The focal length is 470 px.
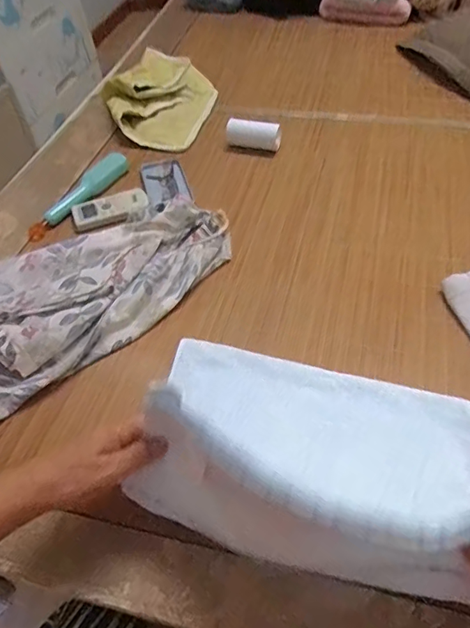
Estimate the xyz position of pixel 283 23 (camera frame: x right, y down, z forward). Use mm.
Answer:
(144, -852, 1395)

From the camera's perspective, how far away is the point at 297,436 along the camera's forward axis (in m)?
0.513

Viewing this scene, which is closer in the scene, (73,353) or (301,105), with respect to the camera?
(73,353)

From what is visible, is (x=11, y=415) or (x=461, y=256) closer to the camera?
(x=11, y=415)

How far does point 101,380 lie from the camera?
0.590 metres

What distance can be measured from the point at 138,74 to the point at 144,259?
656 millimetres

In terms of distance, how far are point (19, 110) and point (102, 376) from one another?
150.8 centimetres

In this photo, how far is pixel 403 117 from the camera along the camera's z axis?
0.977m

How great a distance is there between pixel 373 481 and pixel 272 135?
2.147 ft

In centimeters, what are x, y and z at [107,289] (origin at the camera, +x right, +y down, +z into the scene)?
(-16.9, -3.3, 63.0)

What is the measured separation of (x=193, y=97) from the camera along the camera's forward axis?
3.537 ft

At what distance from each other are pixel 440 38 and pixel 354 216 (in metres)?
0.625

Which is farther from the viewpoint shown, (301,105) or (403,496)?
(301,105)

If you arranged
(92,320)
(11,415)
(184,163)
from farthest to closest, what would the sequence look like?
1. (184,163)
2. (92,320)
3. (11,415)

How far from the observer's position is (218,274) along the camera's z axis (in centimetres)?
69.0

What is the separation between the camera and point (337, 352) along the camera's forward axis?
1.959 ft

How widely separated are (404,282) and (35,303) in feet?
1.634

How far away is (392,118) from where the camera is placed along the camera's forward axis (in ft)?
3.191

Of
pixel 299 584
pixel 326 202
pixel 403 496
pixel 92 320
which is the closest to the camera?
pixel 299 584

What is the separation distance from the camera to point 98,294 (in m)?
0.625

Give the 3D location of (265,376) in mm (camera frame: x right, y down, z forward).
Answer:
(36, 75, 563)

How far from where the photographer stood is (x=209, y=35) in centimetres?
134.2

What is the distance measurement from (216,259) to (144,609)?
1.460ft
